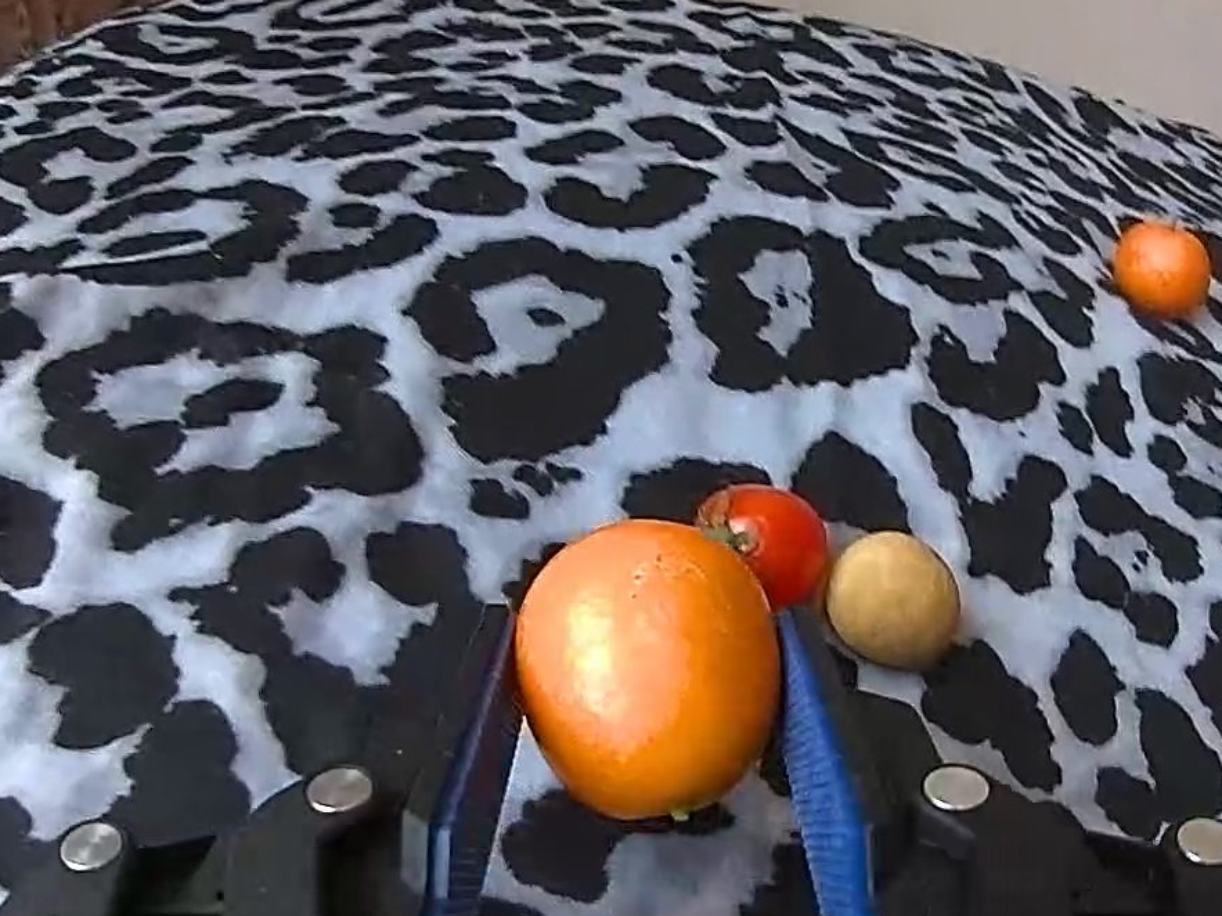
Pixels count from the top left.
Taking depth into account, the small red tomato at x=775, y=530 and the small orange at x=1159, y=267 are 8 inches apart.
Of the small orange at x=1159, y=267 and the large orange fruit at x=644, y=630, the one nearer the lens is the large orange fruit.
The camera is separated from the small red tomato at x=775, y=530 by 6 inches.
